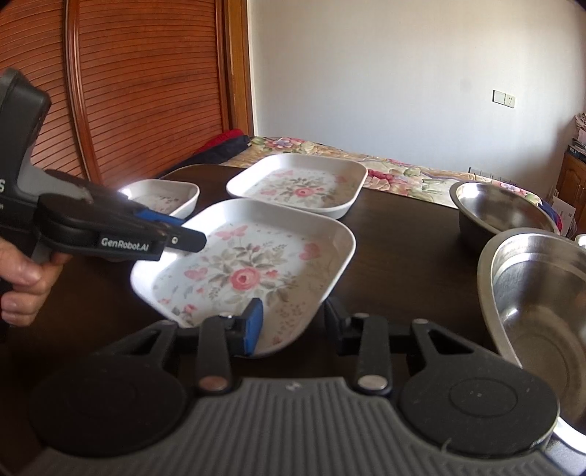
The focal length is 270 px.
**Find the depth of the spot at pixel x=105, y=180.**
69.5 centimeters

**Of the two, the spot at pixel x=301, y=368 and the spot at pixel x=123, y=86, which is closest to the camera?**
The spot at pixel x=301, y=368

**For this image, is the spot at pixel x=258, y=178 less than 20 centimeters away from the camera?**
No

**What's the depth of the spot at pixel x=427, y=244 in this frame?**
24.7 centimeters

